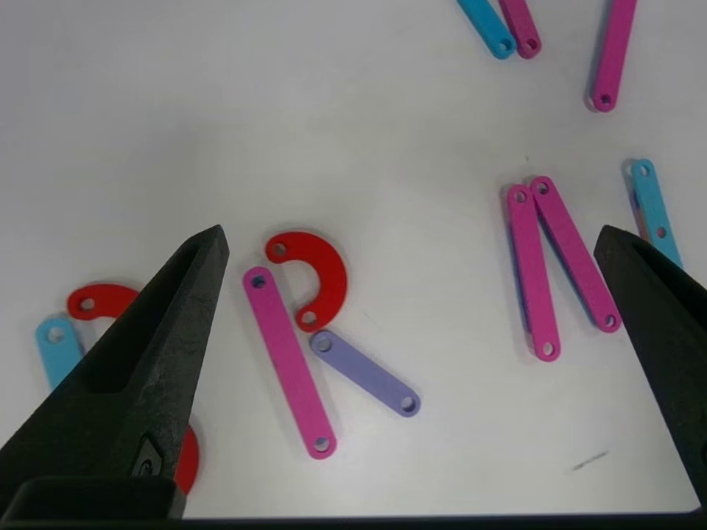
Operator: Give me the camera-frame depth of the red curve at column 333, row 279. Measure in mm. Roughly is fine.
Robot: 321mm
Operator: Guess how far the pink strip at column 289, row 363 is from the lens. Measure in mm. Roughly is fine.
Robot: 309mm
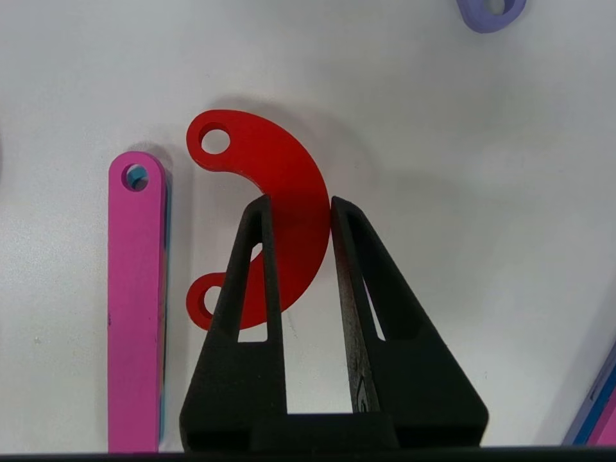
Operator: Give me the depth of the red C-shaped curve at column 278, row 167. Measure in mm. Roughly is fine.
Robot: 134mm
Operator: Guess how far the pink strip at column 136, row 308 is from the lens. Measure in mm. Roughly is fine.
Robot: 150mm
